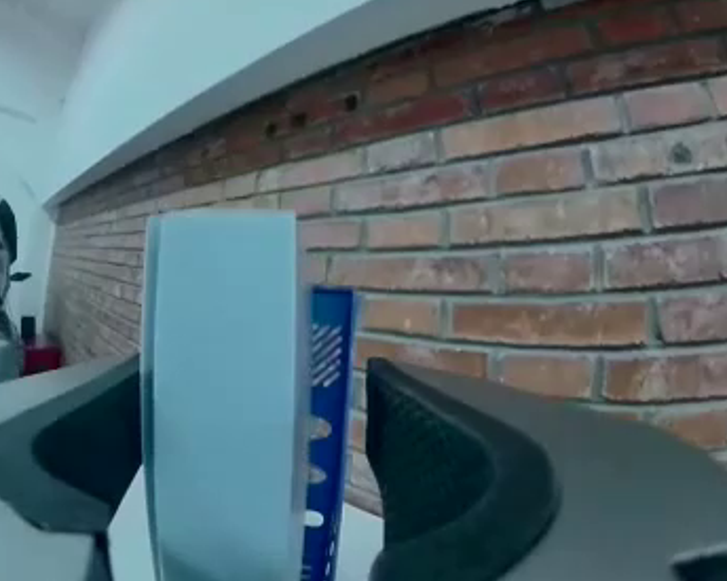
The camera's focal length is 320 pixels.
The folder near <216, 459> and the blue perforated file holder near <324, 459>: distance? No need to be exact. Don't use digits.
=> Twenty-seven centimetres
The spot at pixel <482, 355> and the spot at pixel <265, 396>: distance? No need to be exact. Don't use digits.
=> Thirty-nine centimetres
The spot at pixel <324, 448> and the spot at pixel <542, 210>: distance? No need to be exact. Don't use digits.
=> Thirty-five centimetres
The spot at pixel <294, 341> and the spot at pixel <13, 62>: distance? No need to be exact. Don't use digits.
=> Three hundred thirty centimetres
